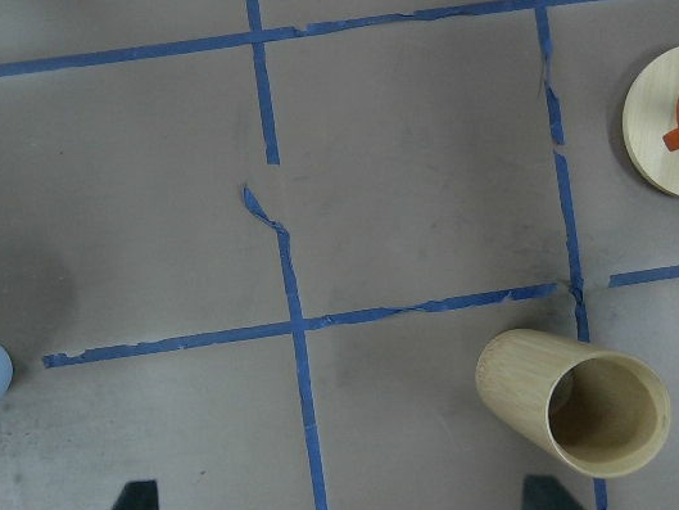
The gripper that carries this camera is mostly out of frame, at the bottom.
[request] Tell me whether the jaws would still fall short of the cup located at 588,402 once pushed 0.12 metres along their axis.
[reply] Yep
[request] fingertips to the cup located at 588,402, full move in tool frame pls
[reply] In the gripper's own frame, the offset from the fingertips to the cup located at 588,402 is 21.6 centimetres right, 6.7 centimetres down and 29.5 centimetres forward.
